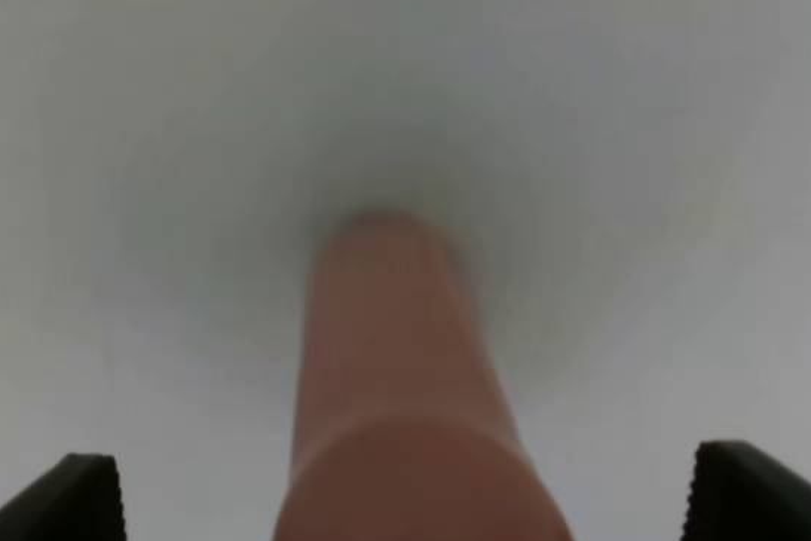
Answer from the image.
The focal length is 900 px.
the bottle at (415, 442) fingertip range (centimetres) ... 3.5
